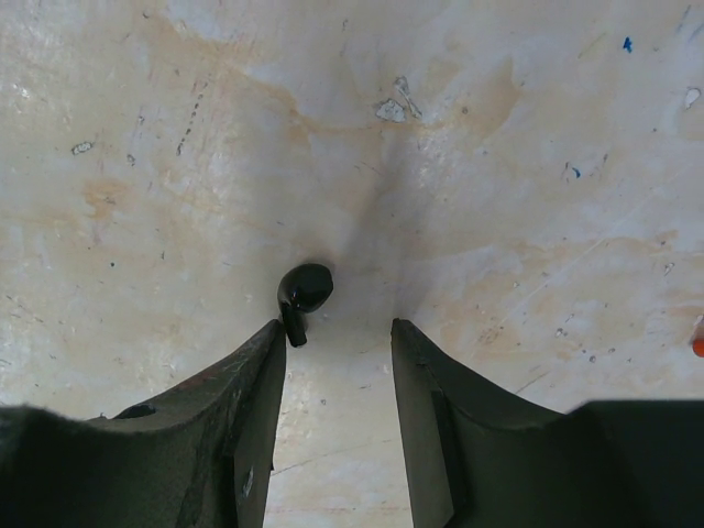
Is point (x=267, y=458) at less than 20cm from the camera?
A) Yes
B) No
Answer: A
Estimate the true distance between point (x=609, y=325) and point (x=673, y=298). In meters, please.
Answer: 0.023m
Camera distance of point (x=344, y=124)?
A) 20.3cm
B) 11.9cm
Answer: B
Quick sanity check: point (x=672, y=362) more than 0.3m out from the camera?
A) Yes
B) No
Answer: B
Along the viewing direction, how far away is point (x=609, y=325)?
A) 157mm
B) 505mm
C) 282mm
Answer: A
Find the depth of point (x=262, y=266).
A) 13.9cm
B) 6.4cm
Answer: A
